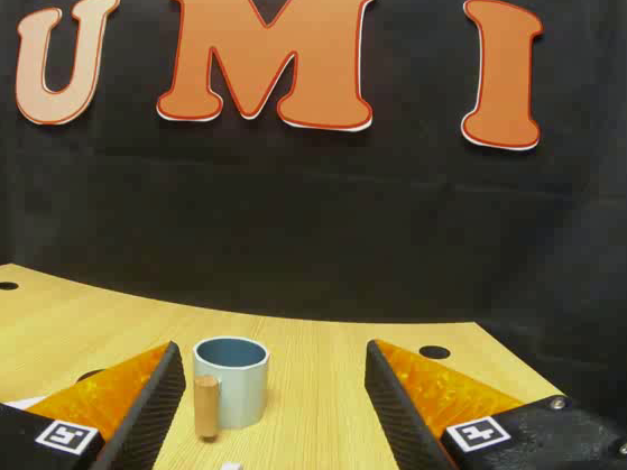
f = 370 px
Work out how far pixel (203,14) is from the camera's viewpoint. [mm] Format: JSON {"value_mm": 458}
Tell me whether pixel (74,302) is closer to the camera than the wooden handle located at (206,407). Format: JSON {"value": false}
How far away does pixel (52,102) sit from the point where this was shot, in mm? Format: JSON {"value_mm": 526}
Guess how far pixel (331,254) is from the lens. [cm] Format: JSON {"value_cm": 60.1}
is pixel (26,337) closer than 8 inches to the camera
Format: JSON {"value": false}
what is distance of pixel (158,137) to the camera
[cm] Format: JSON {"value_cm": 54.5}
